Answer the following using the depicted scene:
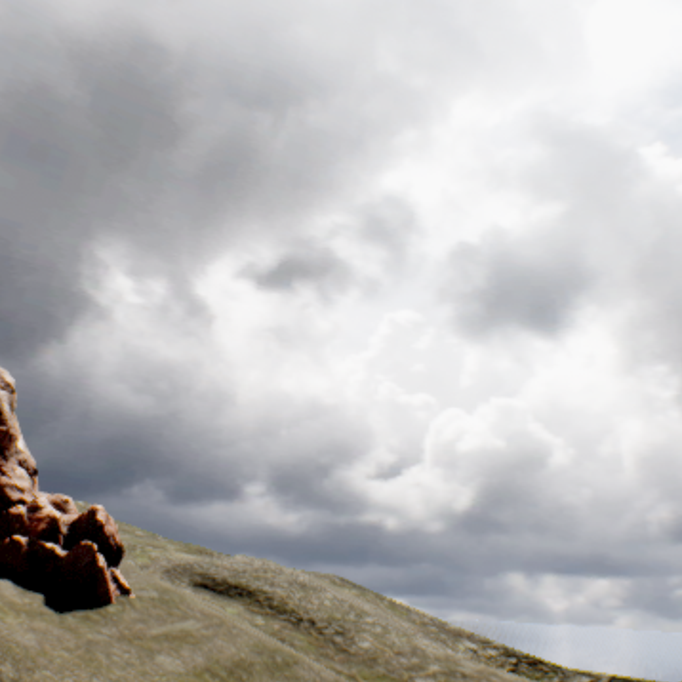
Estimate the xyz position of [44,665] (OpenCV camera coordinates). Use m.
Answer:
(-4.46, 4.71, 9.59)

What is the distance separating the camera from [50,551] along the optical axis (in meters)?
13.6

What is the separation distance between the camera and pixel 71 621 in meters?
12.1

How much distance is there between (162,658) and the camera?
39.8 feet

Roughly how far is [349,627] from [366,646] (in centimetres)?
253

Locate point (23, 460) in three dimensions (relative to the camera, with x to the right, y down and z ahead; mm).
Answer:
(-9220, 3273, 17668)

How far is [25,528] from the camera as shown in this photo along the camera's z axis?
46.4ft

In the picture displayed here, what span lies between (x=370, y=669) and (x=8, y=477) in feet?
68.2

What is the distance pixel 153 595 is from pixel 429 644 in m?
25.3

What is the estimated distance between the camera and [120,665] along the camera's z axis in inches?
441

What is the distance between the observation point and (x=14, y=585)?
12.6 m

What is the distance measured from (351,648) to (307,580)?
822 centimetres

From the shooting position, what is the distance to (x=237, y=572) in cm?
3952

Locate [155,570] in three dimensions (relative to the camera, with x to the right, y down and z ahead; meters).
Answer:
(-11.46, 13.44, 38.62)

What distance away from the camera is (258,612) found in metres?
34.3

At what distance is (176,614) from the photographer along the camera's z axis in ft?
47.5

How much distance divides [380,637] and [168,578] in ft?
41.1
